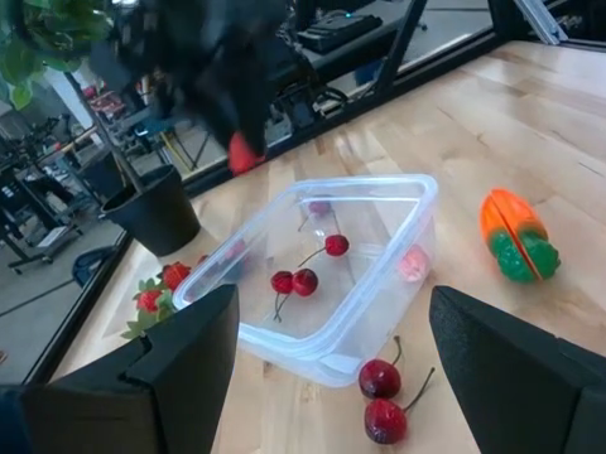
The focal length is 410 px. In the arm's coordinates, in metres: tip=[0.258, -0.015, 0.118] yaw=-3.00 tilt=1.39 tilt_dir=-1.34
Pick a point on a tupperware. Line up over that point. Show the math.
Tupperware: pixel (326, 284)
Going straight down, the gripper lands: below the picture
Error right in the picture ≈ -0.056 m
Error up in the picture ≈ 0.199 m
Picture right, in the arm's axes = (cos(yaw), sin(yaw)) = (cos(-3.00), sin(-3.00)) = (-0.990, -0.141)
Picture up, in the arm's axes = (-sin(yaw), cos(yaw)) = (0.141, -0.990)
Move = error right × picture right + error up × picture up = -0.056 × (-0.990, -0.141) + 0.199 × (0.141, -0.990) = (0.083, -0.189) m
Goal = tip + move = (0.258, -0.015) + (0.083, -0.189) = (0.341, -0.204) m
Length of the move = √(0.083² + (-0.189)²) = 0.206 m
Lined up to begin with (within 0.02 m)? 0.206 ≥ 0.02, so no
